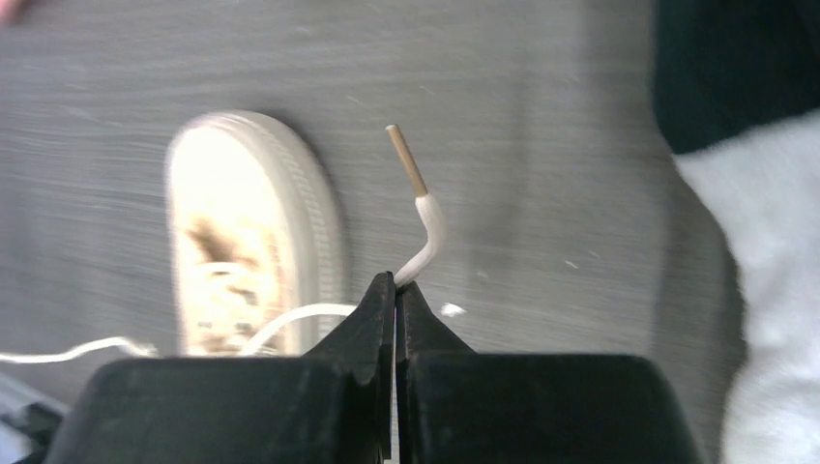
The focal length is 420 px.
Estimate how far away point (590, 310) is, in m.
0.202
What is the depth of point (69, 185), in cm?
36.8
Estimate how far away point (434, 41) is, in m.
0.214
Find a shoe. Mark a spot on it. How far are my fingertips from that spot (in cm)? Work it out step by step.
Where the fingertips would meet: at (396, 288), depth ≈ 14.9 cm
Shoe: at (254, 224), depth ≈ 22.5 cm
Forward = object depth - fingertip depth = 22.5 - 14.9 = 7.6 cm
Right of the fingertips ≈ -7.8 cm
Down from the fingertips ≈ -2.5 cm
Total distance = sqrt(forward^2 + right^2 + down^2) = sqrt(7.6^2 + (-7.8)^2 + (-2.5)^2) = 11.2 cm
